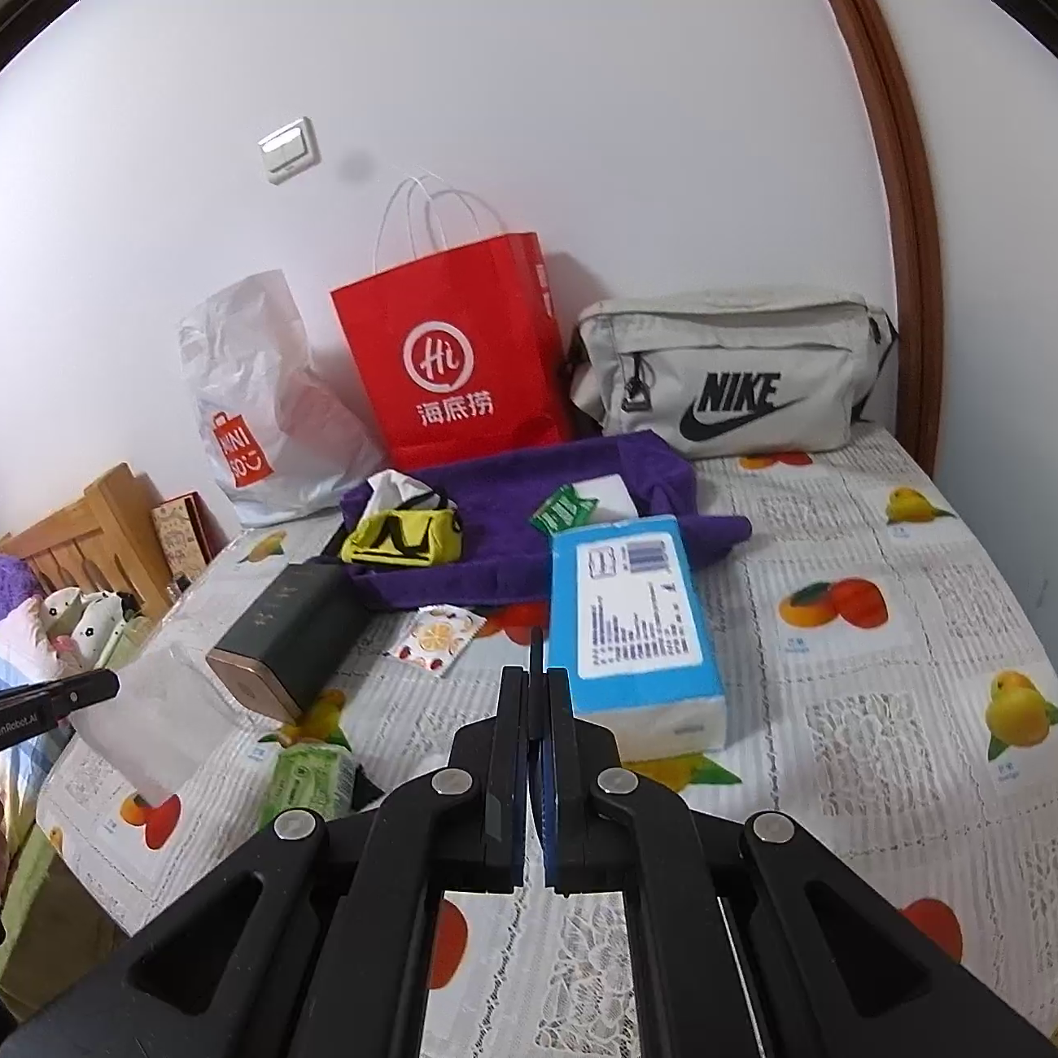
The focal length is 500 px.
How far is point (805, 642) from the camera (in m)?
0.29
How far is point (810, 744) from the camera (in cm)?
23.6
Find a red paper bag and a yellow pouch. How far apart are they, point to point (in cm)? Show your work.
Red paper bag: at (452, 336), depth ≈ 51.6 cm
Yellow pouch: at (390, 538), depth ≈ 47.2 cm
Difference across the image ≈ 23.2 cm
Depth difference = 51.6 − 47.2 = 4.4 cm
Distance = √(difference across the image² + depth difference²) = √(23.2² + 4.4²) = 23.6 cm
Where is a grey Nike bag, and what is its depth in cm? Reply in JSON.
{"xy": [728, 373], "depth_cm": 46.8}
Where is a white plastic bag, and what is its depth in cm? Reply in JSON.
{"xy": [286, 446], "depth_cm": 54.7}
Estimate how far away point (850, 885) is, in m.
0.05
